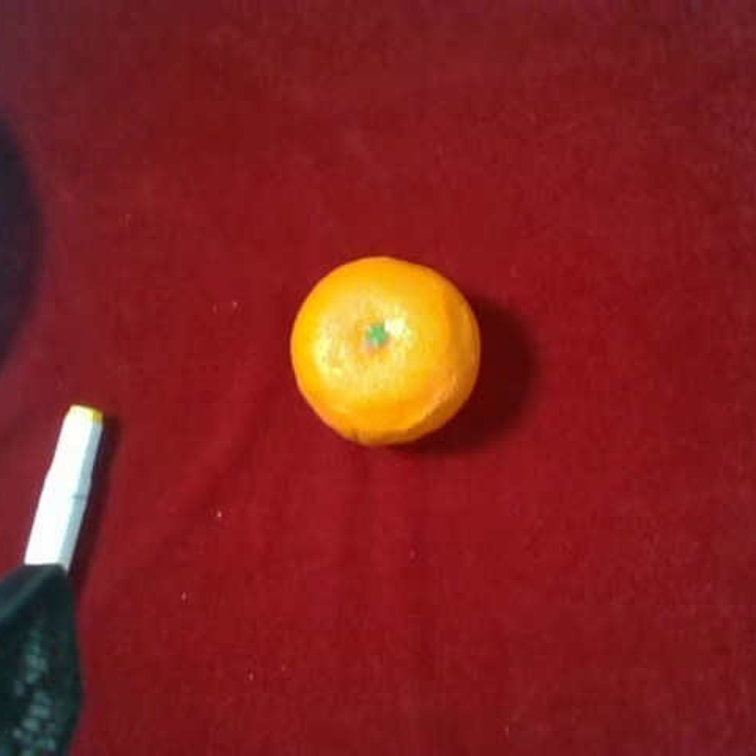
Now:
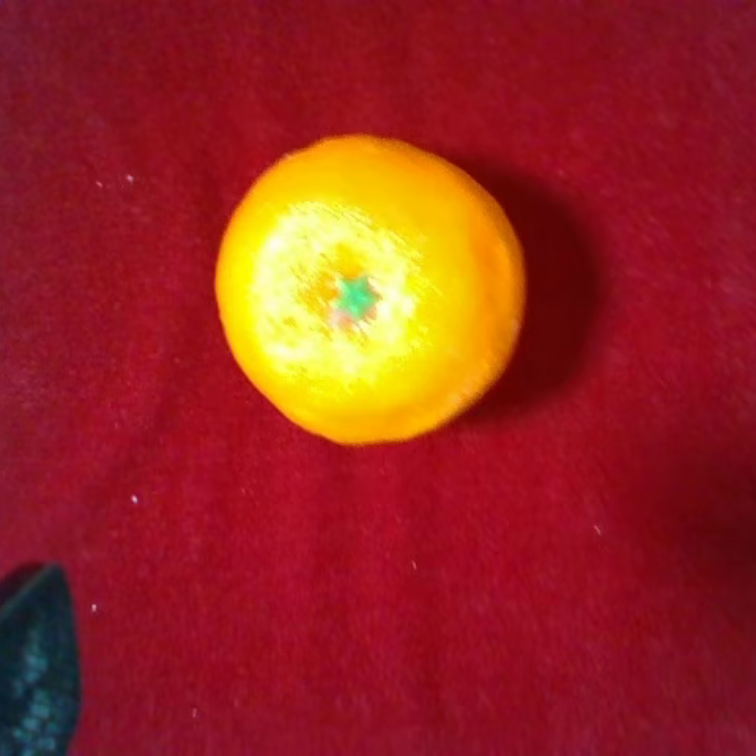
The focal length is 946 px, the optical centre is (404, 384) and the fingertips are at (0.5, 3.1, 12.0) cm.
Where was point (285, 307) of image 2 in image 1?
[334, 343]
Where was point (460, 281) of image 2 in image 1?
[438, 326]
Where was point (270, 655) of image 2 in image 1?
[308, 629]
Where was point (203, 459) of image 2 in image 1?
[268, 483]
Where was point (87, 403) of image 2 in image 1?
[192, 449]
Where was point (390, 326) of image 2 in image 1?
[396, 350]
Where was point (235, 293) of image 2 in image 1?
[304, 339]
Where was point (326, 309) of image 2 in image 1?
[359, 341]
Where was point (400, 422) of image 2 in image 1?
[403, 416]
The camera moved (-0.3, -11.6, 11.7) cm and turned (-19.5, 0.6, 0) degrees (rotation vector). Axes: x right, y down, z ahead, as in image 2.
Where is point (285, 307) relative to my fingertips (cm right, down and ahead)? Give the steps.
In image 1: (334, 343)
Lens distortion: small
With the camera's turn undone = (334, 343) rotated by (19.5, -0.6, 0) degrees = (318, 2)
Parallax in y = 2 - 307 = -305 px
Pixels from centre = 2 - 384 = -382 px
Depth = (focal length × move down - pixels from centre × move ahead) / parallax = (946 × (-11.6) - (-382) × 11.7) / (-305) = (-10973.6 - (-4469.4)) / (-305) = -6504.2 / (-305) = 21.3 cm
Right of the camera = (x - centre x) × depth / focal length = (285 - 404) × 21.3 / 946 = -2.7 cm
Down from the camera = (y - centre y) × depth / focal length = (307 - 384) × 21.3 / 946 = -1.7 cm
Offset = (right, down, depth) - fingertips = (-2.7, -1.7, 21.3) - (0.5, 3.1, 12.0) = (-3.2, -4.8, 9.3) cm
Would the fingertips close on that exact spot? no
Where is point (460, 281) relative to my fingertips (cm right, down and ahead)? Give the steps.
In image 1: (438, 326)
Lens distortion: small
With the camera's turn undone = (438, 326) rotated by (19.5, -0.6, 0) degrees = (430, -18)
Parallax in y = -18 - 281 = -299 px
Pixels from centre = -18 - 384 = -402 px
Depth = (focal length × move down - pixels from centre × move ahead) / parallax = (946 × (-11.6) - (-402) × 11.7) / (-299) = (-10973.6 - (-4703.4)) / (-299) = -6270.2 / (-299) = 21.0 cm
Right of the camera = (x - centre x) × depth / focal length = (460 - 404) × 21.0 / 946 = 1.2 cm
Down from the camera = (y - centre y) × depth / focal length = (281 - 384) × 21.0 / 946 = -2.3 cm
Offset = (right, down, depth) - fingertips = (1.2, -2.3, 21.0) - (0.5, 3.1, 12.0) = (0.7, -5.4, 9.0) cm
Would the fingertips close on that exact spot? no
